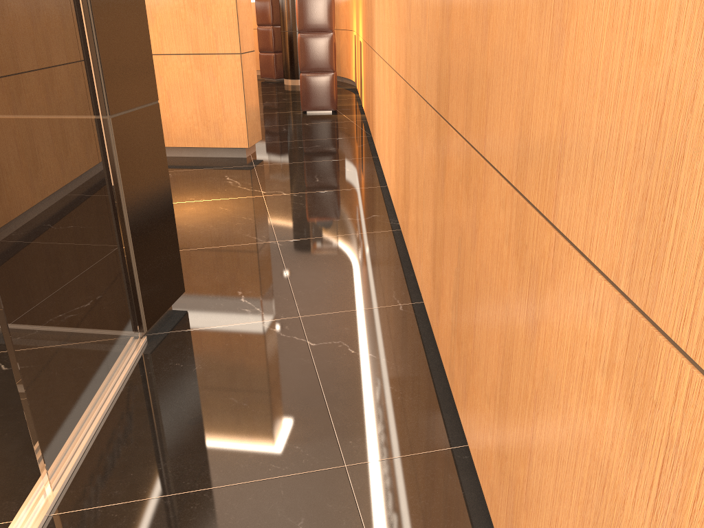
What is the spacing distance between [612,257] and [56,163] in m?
1.62

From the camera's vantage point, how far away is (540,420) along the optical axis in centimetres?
111

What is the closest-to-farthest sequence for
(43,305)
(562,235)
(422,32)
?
(562,235) < (43,305) < (422,32)

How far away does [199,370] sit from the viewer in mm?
2346

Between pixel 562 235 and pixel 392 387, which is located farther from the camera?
pixel 392 387

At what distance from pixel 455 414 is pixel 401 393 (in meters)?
0.22

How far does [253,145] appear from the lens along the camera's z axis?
228 inches

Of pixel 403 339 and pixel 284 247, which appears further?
pixel 284 247

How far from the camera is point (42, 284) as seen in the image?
1.71 m

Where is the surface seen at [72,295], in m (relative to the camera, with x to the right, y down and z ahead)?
(-0.87, 0.10, 1.91)

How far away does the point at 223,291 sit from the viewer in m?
3.00

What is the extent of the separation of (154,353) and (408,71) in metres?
1.74

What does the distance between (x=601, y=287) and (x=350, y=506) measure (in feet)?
3.70

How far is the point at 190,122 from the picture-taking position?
5.65 metres

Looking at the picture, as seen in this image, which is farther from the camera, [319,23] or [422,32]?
[319,23]

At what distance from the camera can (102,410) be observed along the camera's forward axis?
6.86 ft

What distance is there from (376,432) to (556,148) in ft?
4.15

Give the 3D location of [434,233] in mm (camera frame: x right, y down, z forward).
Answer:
(307, -113, 2261)

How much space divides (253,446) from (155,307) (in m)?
0.93

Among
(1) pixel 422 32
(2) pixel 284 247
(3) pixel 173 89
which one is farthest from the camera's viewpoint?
(3) pixel 173 89

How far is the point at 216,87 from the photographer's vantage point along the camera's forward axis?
18.0ft

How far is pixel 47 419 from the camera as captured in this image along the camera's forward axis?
1.72m

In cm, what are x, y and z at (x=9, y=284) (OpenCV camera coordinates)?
(-87, 5, 154)
